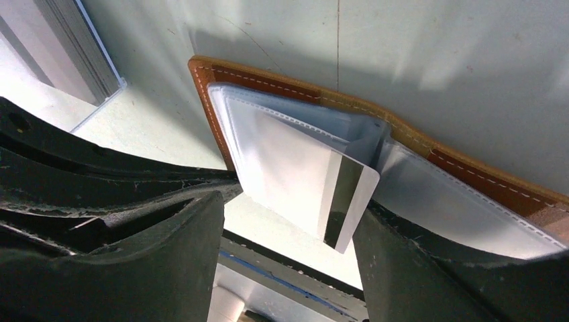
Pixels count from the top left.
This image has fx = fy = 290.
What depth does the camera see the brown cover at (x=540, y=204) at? 3.8 inches
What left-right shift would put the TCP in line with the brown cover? Right: 3.4 inches
